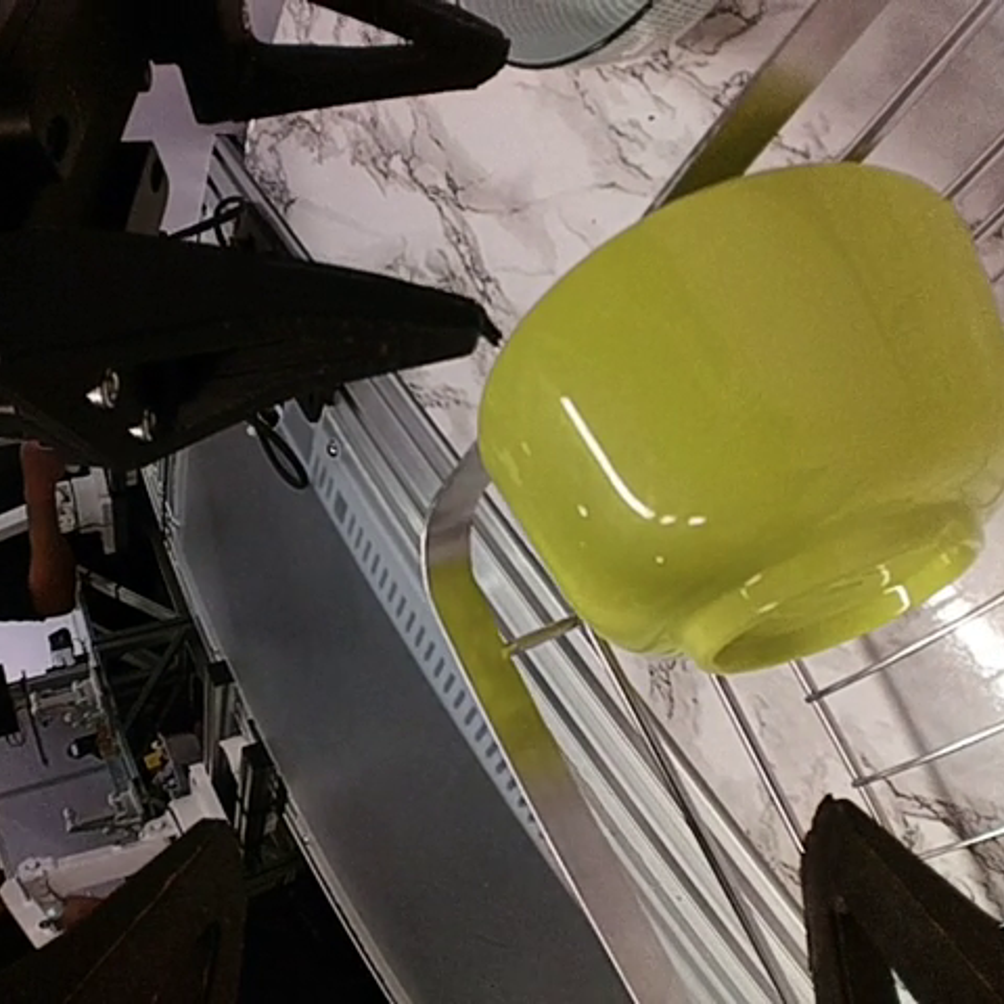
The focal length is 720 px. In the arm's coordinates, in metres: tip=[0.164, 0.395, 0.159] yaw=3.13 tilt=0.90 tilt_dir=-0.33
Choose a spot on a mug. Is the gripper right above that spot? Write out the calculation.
Mug: at (751, 423)
Going straight down, the gripper lands at: (908, 603)
Offset right in the image ≈ 0.010 m, after correcting for the viewing angle (in raw pixels, the point is left of the landing spot)
Offset up in the image ≈ 0.060 m
Image right, in the arm's axes = (cos(yaw), sin(yaw)) = (cos(3.13), sin(3.13)) = (-1.000, 0.012)
Image up, in the arm's axes = (-sin(yaw), cos(yaw)) = (-0.012, -1.000)
Move = offset right × image right + offset up × image up = 0.010 × (-1.000, 0.012) + 0.060 × (-0.012, -1.000) = (-0.011, -0.060) m
Target = tip + move = (0.164, 0.395) + (-0.011, -0.060) = (0.153, 0.335) m
Distance to move = √((-0.011)² + (-0.060)²) = 0.061 m
Lined up (within 0.02 m)? 0.061 ≥ 0.02, so no
